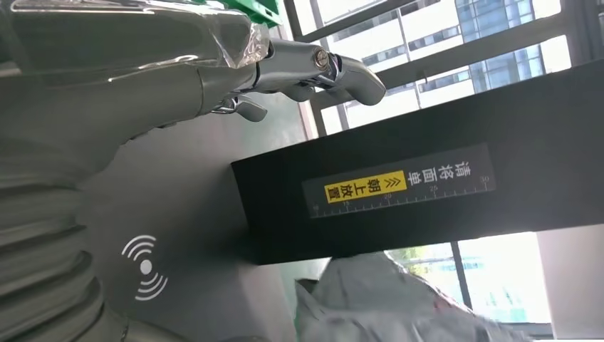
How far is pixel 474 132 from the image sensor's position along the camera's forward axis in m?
0.320

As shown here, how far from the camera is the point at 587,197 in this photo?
295mm

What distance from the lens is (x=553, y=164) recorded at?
0.301m

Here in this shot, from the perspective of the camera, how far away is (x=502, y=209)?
1.057 ft

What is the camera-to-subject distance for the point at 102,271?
24.3 centimetres

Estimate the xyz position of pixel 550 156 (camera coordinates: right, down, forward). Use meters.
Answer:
(0.245, -0.017, 0.301)

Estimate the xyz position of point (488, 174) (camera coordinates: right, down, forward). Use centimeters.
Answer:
(19.6, 0.1, 32.2)

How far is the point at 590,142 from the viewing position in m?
0.289

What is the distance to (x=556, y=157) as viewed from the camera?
299mm

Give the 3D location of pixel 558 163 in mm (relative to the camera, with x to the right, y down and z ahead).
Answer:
(252, -10, 299)

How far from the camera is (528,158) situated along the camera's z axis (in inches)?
12.08

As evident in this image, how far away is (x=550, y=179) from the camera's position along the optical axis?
0.996ft
